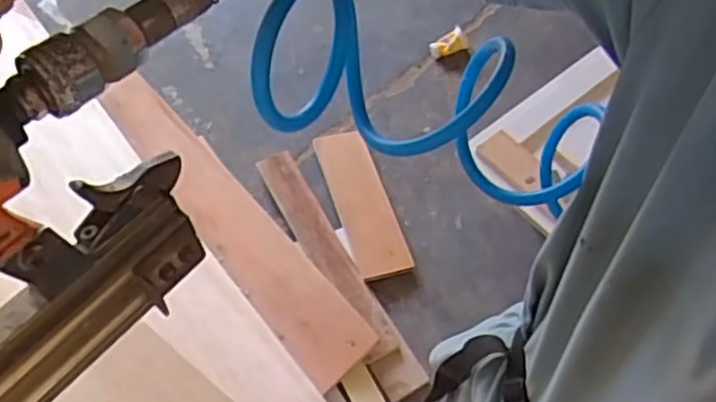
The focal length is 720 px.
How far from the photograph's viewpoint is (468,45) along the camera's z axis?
177.6 cm

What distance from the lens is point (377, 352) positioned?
142.3 centimetres

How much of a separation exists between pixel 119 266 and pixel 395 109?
1.490 m

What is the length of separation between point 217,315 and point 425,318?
0.437 m

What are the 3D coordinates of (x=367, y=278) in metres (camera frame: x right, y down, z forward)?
(0.020, 0.164, 1.516)

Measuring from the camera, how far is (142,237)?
27.4cm

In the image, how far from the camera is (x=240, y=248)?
1535 millimetres

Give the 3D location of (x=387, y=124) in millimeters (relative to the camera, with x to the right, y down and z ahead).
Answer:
(70, -185, 1726)

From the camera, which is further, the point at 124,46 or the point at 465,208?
the point at 465,208

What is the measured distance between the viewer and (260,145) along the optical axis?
1.697 meters

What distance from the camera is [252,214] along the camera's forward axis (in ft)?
5.138

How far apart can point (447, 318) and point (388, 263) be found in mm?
168

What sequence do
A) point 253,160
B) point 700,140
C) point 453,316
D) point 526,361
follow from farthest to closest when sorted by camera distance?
point 253,160, point 453,316, point 526,361, point 700,140

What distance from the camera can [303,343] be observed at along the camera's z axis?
1435 mm

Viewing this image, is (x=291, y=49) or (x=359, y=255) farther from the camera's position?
(x=291, y=49)

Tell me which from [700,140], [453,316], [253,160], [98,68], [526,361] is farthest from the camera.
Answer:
[253,160]

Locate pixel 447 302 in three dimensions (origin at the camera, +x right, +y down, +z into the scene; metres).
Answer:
(0.191, 0.217, 1.531)

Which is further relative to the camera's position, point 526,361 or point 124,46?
point 526,361

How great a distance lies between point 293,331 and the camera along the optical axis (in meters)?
1.449

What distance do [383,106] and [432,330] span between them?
0.560m

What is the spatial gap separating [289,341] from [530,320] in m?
0.983

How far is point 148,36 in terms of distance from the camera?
0.783 feet

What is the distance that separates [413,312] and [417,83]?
22.70 inches
